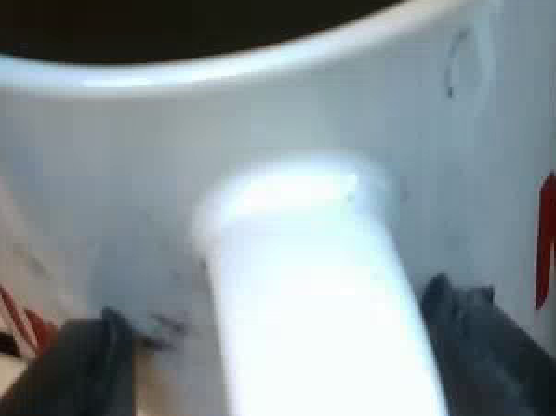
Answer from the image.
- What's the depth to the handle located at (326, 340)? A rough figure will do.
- 4 inches.
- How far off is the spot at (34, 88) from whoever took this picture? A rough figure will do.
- 4 inches.
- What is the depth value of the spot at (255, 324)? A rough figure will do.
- 4 inches.
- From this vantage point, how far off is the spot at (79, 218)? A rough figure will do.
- 5 inches.
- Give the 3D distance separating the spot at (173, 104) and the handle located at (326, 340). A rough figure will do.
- 1 inch.
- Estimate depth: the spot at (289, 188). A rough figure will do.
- 4 inches.
